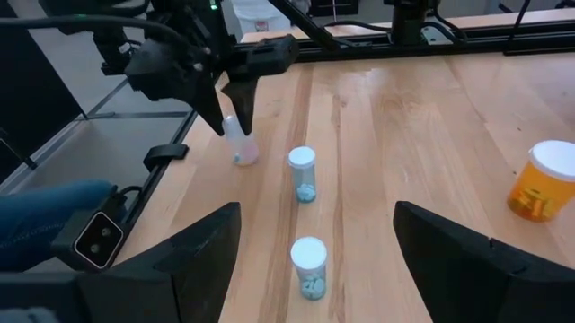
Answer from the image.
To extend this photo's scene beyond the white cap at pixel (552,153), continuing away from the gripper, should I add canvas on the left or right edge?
right
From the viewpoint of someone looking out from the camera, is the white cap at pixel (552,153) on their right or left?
right
